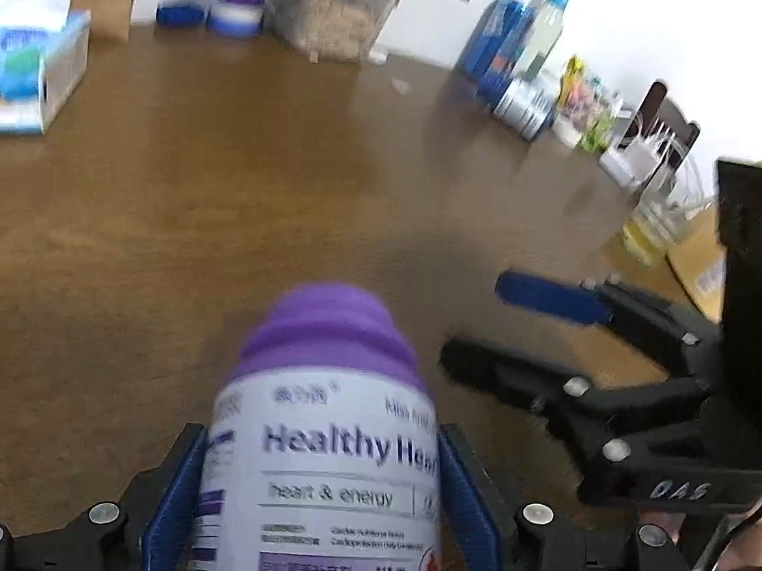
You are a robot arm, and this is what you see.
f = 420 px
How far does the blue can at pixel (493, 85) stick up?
~14.1 cm
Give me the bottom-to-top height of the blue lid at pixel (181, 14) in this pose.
~1.9 cm
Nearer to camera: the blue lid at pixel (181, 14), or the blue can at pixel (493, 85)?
the blue lid
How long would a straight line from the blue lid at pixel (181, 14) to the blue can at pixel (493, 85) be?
~37.3 cm
